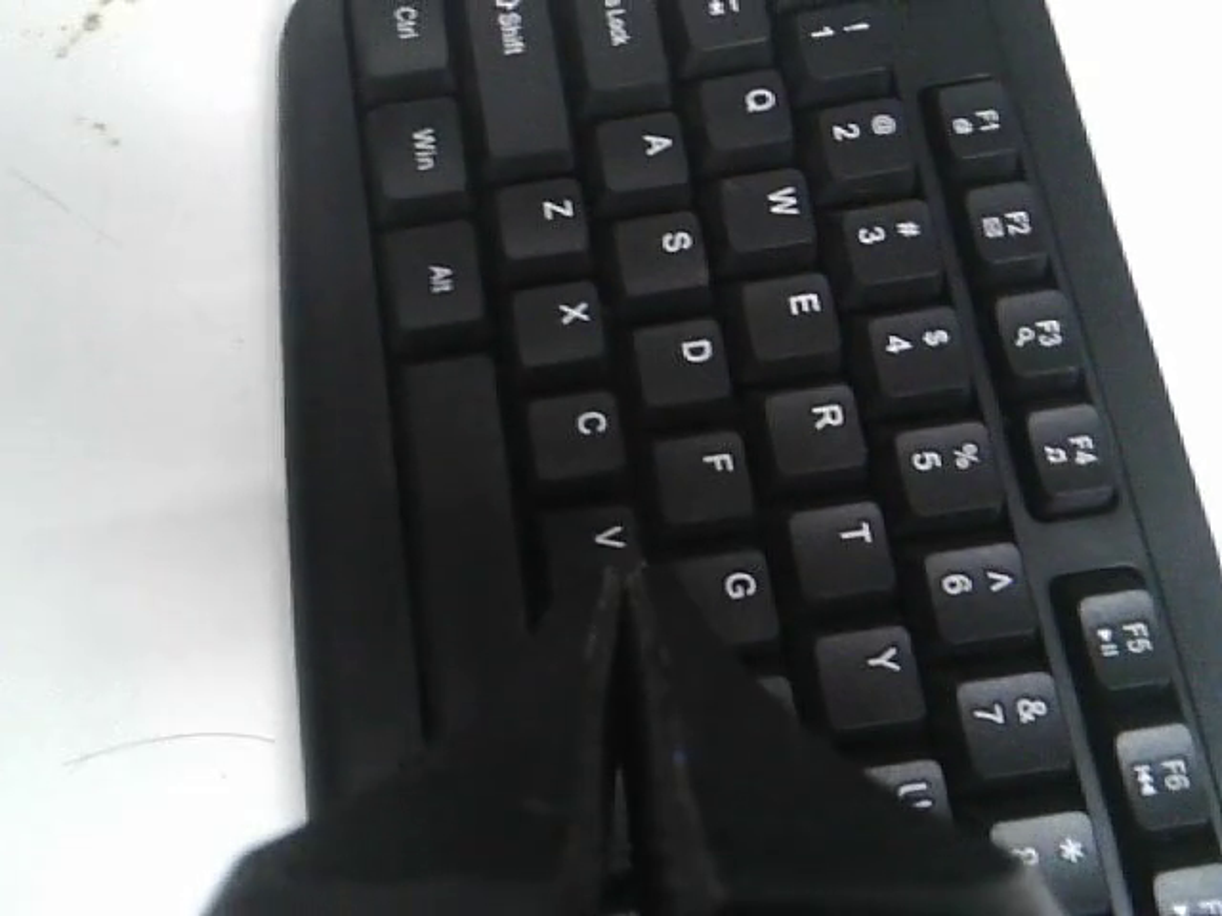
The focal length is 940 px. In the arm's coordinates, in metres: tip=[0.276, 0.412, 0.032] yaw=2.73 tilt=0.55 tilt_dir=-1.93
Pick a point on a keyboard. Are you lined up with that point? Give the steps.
Keyboard: pixel (739, 294)
Spot straight below the gripper: (620, 670)
Error right in the image ≈ 0.019 m
Error up in the image ≈ 0.061 m
Image right, in the arm's axes = (cos(yaw), sin(yaw)) = (cos(2.73), sin(2.73)) = (-0.916, 0.400)
Image up, in the arm's axes = (-sin(yaw), cos(yaw)) = (-0.400, -0.916)
Move = error right × image right + error up × image up = 0.019 × (-0.916, 0.400) + 0.061 × (-0.400, -0.916) = (-0.042, -0.048) m
Target = tip + move = (0.276, 0.412) + (-0.042, -0.048) = (0.234, 0.364) m
Distance to move = √((-0.042)² + (-0.048)²) = 0.064 m
Lined up (within 0.02 m)? 0.064 ≥ 0.02, so no
